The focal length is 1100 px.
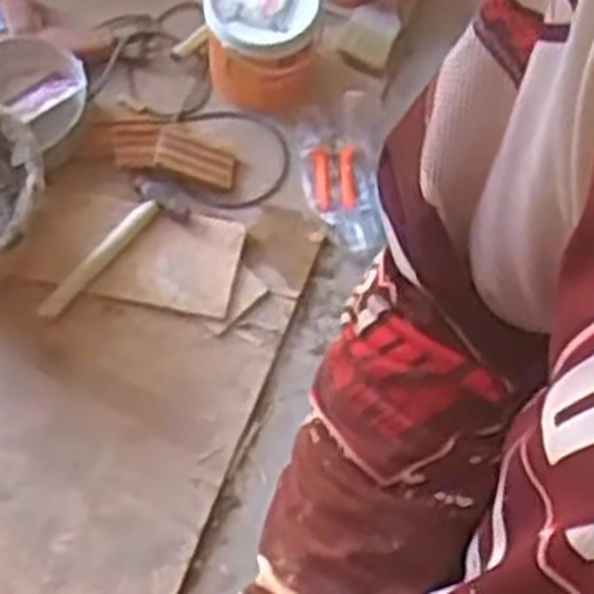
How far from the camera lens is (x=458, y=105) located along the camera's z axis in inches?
15.79

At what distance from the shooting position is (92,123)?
158.1 cm

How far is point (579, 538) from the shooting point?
283 millimetres

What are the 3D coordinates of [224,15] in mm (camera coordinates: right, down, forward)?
(-99, -376, 1517)

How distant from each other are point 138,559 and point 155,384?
0.794 ft

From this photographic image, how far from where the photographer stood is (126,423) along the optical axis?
4.816 feet

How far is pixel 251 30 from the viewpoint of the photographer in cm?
151.1

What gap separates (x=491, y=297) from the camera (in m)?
0.415

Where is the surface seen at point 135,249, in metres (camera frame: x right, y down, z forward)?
(-0.226, -0.066, 1.539)

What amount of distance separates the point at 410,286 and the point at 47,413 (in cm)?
109.6

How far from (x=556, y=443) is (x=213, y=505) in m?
1.163

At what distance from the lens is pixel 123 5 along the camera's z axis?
5.593ft

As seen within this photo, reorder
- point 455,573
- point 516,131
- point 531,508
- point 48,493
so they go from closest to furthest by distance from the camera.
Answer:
point 531,508 → point 516,131 → point 455,573 → point 48,493

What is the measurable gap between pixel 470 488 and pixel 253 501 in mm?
1023

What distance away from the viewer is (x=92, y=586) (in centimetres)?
136.9

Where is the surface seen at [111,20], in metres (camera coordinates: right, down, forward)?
(-0.280, -0.415, 1.684)

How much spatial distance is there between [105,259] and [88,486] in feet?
1.052

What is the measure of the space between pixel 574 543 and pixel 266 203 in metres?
1.328

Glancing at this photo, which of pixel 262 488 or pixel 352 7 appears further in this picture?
pixel 352 7

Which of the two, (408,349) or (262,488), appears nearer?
(408,349)

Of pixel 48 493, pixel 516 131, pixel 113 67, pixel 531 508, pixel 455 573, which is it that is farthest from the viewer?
pixel 113 67

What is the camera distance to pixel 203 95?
1.645m

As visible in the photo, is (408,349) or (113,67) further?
(113,67)
